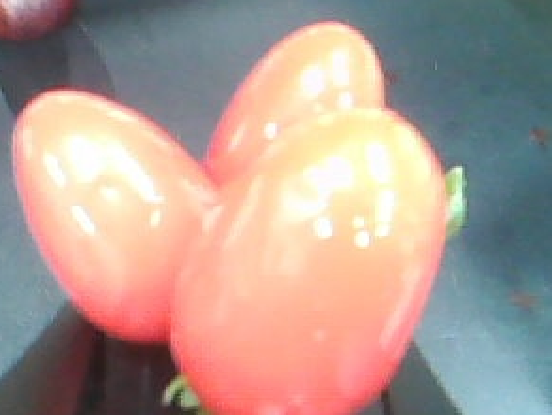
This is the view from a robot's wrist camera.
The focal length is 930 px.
From where the picture was taken, the spot at [328, 117] is about 8.9 centimetres away.
Measured from the camera, the closer of the spot at [204, 29] and the spot at [0, 191] is the spot at [0, 191].
The Euclidean distance from the spot at [528, 248] to the spot at [66, 97] measures 43.3 centimetres.
Seen from the camera, of the spot at [528, 248] and the spot at [228, 402] the further one is the spot at [528, 248].
From the viewpoint of this photo, the spot at [279, 398] is 8.6 centimetres away.
Looking through the camera, the spot at [66, 97] is about 11.4 centimetres away.
The estimated distance from the spot at [328, 117] to the spot at [204, 29] is 50.7 centimetres.
